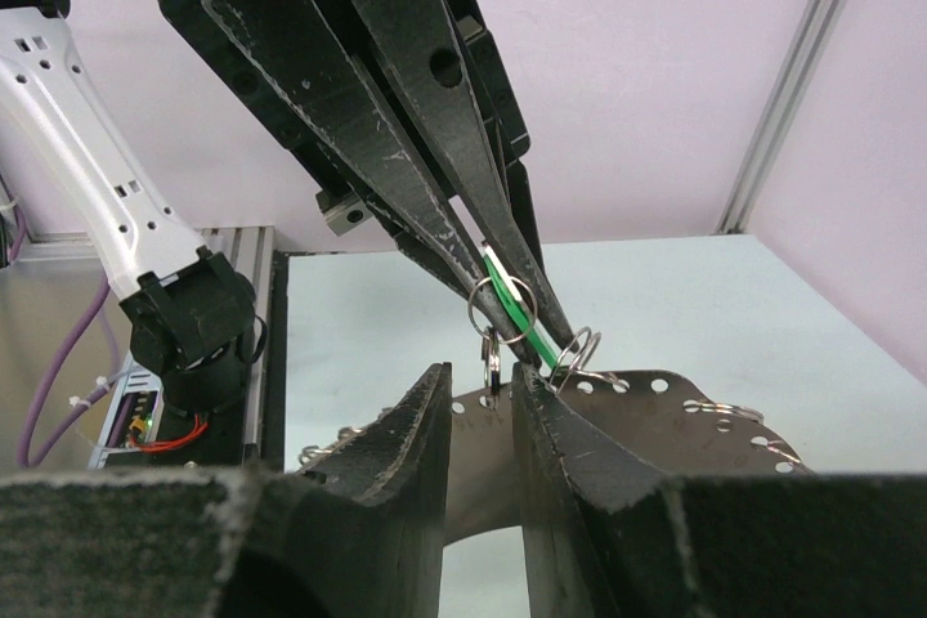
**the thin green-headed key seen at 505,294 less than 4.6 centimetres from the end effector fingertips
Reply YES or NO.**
YES

